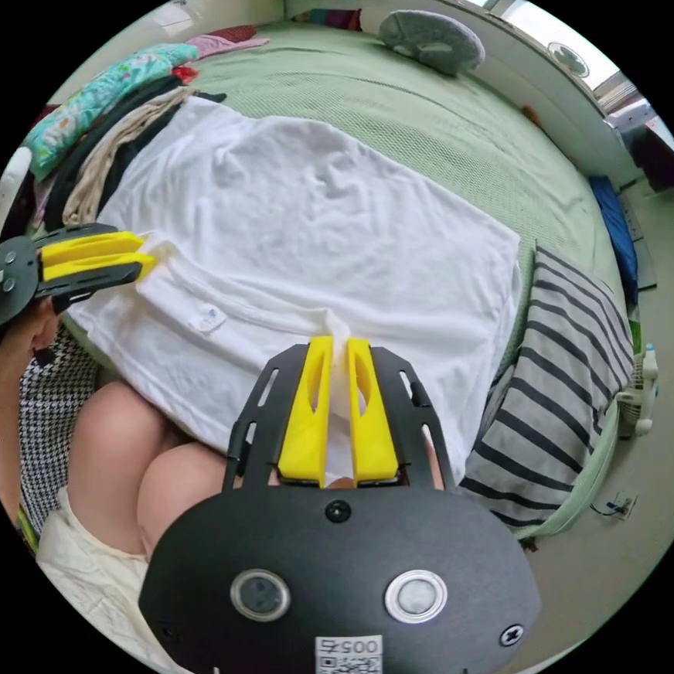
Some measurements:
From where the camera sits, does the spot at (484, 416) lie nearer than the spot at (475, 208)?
Yes
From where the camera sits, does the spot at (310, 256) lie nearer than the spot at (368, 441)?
No
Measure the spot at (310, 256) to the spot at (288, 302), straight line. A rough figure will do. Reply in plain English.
Taking depth into account, the spot at (310, 256) and the spot at (288, 302) are 6 cm apart.
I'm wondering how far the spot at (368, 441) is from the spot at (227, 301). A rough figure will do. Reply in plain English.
The actual distance between the spot at (227, 301) and the spot at (368, 441) is close to 20 cm.
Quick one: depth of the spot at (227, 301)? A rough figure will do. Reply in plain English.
The camera sees the spot at (227, 301) at a depth of 21 cm.
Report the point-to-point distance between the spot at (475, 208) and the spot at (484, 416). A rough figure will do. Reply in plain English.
Taking depth into account, the spot at (475, 208) and the spot at (484, 416) are 29 cm apart.
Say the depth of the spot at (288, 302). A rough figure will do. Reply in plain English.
Measured from the camera, the spot at (288, 302) is 22 cm away.
